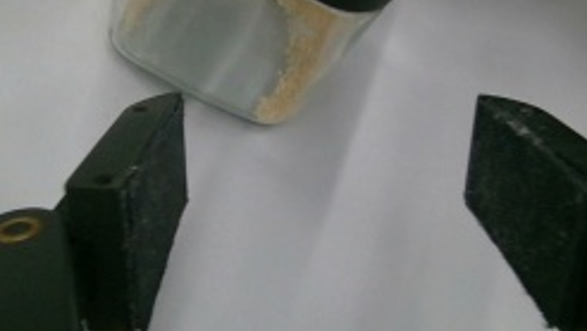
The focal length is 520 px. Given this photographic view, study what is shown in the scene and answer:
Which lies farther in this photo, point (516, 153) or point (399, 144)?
point (399, 144)

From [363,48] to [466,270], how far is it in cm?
9.6

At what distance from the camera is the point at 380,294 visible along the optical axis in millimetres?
176

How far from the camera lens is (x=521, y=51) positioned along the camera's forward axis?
255mm

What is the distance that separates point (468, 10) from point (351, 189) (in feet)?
0.409

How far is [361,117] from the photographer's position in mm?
201

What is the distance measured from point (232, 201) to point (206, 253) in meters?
0.019

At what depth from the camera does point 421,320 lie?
0.585 ft

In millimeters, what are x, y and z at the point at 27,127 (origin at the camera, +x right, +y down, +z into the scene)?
(-79, -11, 151)

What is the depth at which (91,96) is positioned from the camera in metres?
0.162

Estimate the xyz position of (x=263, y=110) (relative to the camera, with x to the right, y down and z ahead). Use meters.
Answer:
(-0.010, -0.018, 0.171)

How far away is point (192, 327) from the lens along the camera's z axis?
14.9cm

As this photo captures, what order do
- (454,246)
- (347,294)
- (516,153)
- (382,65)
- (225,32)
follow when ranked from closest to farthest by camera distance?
(516,153), (225,32), (347,294), (454,246), (382,65)

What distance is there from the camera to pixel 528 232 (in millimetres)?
89

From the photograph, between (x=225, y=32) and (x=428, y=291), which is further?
(x=428, y=291)

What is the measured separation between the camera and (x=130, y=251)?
7.2 cm

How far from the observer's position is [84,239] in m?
0.071

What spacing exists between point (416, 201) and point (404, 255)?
0.022 m

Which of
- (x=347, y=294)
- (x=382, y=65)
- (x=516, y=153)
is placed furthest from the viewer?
(x=382, y=65)

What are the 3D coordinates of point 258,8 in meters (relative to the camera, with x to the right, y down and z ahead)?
(-0.009, -0.040, 0.128)

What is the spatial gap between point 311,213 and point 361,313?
1.40 inches

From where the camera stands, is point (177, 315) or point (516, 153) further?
point (177, 315)

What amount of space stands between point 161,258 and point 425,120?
0.495 feet
